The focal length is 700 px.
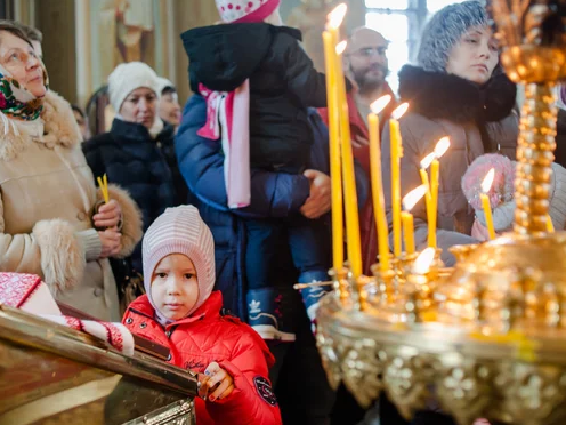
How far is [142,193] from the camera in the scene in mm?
2884

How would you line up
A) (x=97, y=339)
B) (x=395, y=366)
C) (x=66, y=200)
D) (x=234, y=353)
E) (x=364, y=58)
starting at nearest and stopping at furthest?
(x=395, y=366)
(x=97, y=339)
(x=234, y=353)
(x=66, y=200)
(x=364, y=58)

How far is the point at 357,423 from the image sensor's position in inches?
112

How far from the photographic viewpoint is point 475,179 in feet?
7.89

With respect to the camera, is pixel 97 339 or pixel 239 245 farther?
pixel 239 245

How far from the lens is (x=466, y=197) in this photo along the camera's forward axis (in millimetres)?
2428

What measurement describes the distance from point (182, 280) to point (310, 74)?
1289 mm

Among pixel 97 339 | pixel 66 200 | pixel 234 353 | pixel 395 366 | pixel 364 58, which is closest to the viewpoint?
pixel 395 366

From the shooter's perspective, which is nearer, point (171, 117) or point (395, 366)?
point (395, 366)

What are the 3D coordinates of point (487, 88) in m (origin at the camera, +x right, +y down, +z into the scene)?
(0.73, -0.44, 2.51)

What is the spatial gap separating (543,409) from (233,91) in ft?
7.42

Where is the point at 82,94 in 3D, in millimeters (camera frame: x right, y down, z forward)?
(-924, -545, 3198)

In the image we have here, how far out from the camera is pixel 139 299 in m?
1.79

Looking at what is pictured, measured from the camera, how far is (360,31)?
9.54ft

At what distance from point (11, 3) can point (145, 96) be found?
2.42ft

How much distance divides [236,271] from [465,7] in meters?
1.28

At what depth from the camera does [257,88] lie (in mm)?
2706

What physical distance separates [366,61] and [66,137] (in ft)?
4.06

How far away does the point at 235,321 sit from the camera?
1.82 metres

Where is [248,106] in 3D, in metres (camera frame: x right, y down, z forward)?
(-0.13, -0.41, 2.69)

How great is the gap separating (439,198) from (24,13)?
6.68ft

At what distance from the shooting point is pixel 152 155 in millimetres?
2953

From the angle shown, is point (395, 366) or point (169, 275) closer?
point (395, 366)
